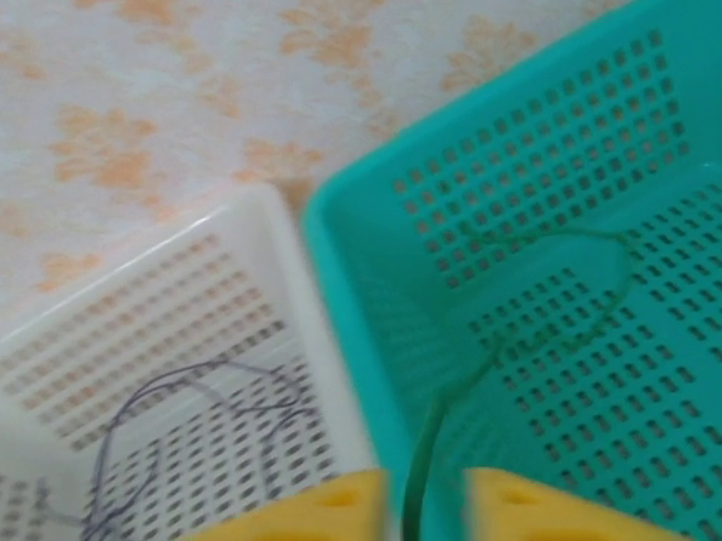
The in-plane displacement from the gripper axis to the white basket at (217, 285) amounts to 5.2 inches left and 3.2 inches down.
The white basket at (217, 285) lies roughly 11.4 inches from the fingertips.
